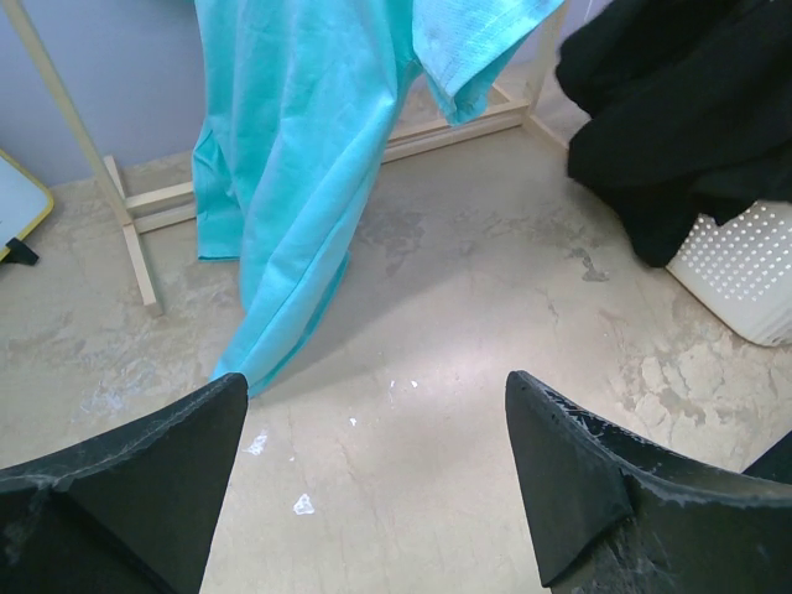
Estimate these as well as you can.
Looking down the gripper's axis, the fingertips are behind the fabric at (x=309, y=79) by 0.293 m.
Taken left-right from the claw, the fabric at (x=309, y=79) is located 0.061 m to the left.
